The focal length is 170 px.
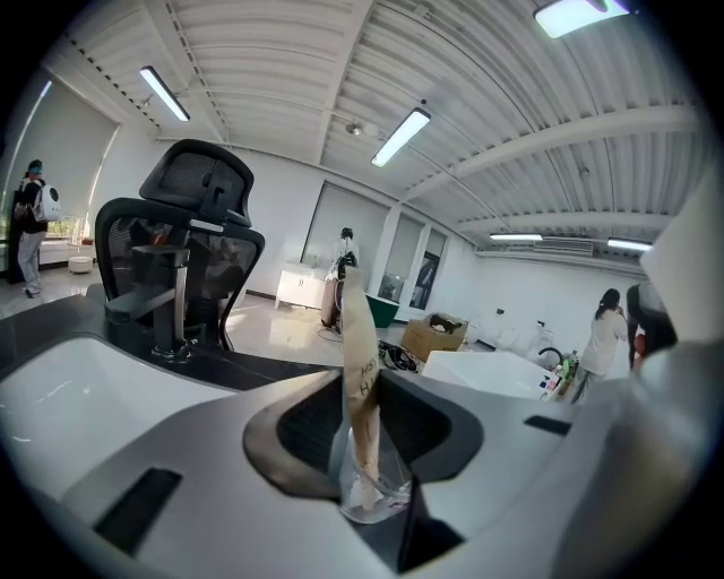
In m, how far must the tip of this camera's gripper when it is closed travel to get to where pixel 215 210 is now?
0.498

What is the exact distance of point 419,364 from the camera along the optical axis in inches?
83.49

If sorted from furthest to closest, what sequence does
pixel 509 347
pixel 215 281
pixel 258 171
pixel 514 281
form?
1. pixel 514 281
2. pixel 509 347
3. pixel 258 171
4. pixel 215 281

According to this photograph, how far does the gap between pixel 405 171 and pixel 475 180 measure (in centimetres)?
118.4

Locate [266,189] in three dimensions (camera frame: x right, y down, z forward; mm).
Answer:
(-1789, -1861, 2686)

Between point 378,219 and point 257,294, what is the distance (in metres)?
2.975

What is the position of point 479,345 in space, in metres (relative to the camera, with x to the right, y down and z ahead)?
(3.107, 1.517, 3.903)

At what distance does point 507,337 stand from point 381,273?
337.1 centimetres

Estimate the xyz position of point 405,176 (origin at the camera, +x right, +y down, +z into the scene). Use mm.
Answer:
(802, -2070, 2779)

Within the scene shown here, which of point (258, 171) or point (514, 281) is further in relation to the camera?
point (514, 281)

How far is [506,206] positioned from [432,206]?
5.167 feet

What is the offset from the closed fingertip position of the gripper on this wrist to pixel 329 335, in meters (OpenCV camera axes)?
(-0.475, 0.622, 2.279)

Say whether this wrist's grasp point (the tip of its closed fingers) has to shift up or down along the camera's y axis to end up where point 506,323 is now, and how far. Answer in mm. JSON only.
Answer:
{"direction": "down", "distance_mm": 861}

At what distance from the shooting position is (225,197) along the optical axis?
35.2 cm

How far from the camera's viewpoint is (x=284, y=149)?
2.494m

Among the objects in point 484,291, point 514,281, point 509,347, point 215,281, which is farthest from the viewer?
point 484,291

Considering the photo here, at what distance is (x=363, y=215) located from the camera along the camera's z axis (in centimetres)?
351.2

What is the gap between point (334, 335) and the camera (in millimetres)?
2423

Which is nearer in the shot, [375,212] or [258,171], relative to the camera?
[258,171]

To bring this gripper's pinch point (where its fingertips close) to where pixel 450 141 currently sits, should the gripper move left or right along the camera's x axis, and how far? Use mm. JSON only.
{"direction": "right", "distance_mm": 1120}

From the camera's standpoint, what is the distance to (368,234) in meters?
3.636

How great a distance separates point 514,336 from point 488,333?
904mm

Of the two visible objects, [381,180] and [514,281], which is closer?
[381,180]

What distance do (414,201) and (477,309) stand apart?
3515mm

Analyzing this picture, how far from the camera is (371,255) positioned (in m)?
3.762

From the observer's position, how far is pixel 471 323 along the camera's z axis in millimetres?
4492

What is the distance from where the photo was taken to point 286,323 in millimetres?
2329
